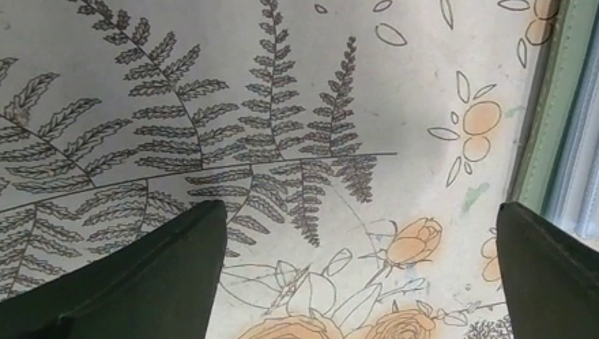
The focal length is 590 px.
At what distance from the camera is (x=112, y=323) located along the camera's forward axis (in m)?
0.090

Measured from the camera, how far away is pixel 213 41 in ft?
0.438

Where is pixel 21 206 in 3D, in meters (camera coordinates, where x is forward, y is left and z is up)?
(0.140, 0.062, -0.008)

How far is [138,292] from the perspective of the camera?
99mm

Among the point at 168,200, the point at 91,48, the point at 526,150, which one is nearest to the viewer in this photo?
the point at 91,48

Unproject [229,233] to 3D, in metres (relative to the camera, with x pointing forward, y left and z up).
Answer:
(0.160, 0.018, -0.017)

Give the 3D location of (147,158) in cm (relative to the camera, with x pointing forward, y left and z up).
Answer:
(14.3, 3.5, 0.3)

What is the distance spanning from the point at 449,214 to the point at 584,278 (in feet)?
0.298

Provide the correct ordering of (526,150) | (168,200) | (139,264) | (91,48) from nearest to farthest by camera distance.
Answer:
(139,264), (91,48), (168,200), (526,150)

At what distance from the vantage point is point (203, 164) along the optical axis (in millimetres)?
148

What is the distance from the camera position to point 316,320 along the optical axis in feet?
0.605

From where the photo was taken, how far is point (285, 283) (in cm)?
17.4

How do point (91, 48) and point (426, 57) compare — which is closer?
point (91, 48)

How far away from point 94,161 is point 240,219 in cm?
3.9

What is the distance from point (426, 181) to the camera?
17.1 cm

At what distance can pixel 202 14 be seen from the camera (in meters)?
0.130

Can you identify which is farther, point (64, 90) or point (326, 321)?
point (326, 321)

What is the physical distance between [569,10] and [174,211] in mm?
117

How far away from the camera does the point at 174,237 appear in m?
0.119

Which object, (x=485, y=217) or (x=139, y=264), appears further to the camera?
(x=485, y=217)

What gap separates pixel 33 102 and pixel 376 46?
3.09 inches

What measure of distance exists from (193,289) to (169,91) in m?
0.044

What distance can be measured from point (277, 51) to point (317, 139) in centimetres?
2.7
